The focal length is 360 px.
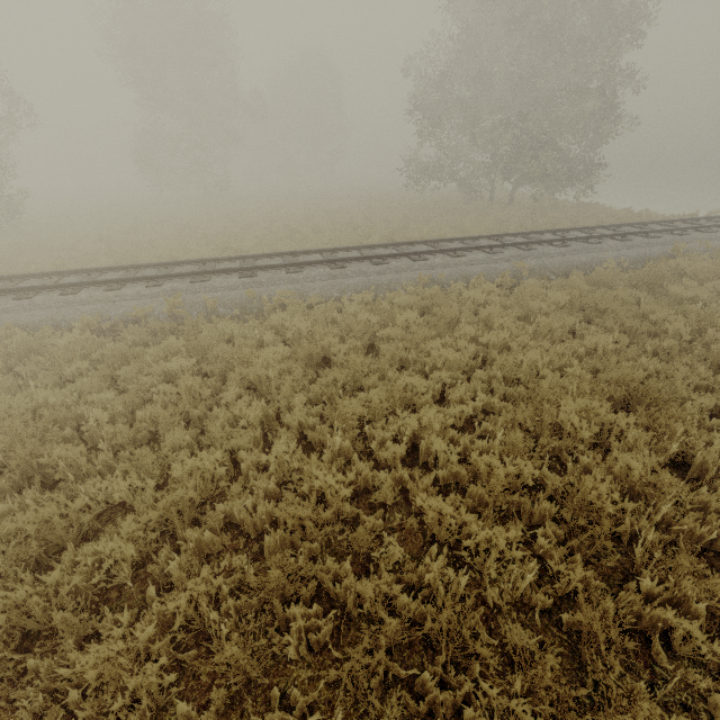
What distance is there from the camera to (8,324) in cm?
820

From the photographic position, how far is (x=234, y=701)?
2.92m

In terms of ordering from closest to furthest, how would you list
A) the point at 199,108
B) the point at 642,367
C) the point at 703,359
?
the point at 642,367 → the point at 703,359 → the point at 199,108

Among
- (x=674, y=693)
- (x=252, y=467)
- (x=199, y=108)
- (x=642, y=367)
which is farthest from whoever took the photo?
(x=199, y=108)

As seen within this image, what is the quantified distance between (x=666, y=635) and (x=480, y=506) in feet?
6.11

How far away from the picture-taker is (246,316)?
9.12 meters

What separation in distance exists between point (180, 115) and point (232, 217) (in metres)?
15.2

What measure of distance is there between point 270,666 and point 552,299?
9.25m

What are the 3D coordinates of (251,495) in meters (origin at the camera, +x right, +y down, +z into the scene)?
(-1.35, 1.68, 4.47)

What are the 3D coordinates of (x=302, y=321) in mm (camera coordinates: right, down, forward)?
(-1276, -855, 7930)

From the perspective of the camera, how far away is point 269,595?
3.39 m

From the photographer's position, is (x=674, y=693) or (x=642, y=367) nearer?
(x=674, y=693)

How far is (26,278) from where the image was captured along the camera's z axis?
435 inches

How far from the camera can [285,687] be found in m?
2.98

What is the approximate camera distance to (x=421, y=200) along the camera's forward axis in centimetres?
2639

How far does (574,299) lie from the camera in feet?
29.9

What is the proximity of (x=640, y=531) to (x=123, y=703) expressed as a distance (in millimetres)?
5065

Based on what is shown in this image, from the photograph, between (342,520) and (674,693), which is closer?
(674,693)

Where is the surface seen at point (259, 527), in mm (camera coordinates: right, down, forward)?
(-1164, 1931, 4160)

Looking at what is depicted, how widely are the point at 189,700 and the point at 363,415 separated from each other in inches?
141

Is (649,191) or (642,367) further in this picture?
(649,191)
